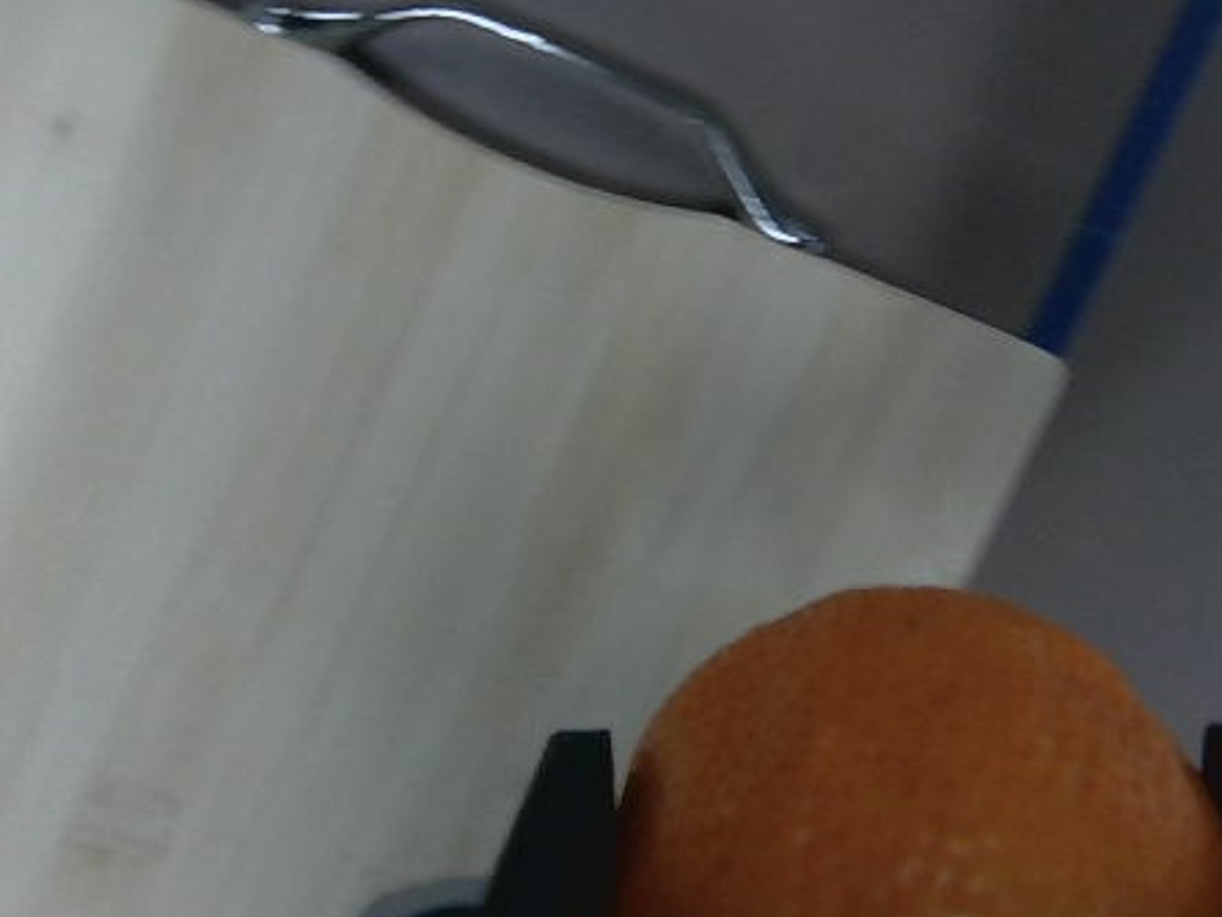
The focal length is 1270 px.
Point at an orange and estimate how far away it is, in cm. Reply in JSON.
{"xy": [912, 786], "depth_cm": 12.3}
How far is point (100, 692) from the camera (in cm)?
25.3
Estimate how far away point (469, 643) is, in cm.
26.4
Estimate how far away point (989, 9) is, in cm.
26.4
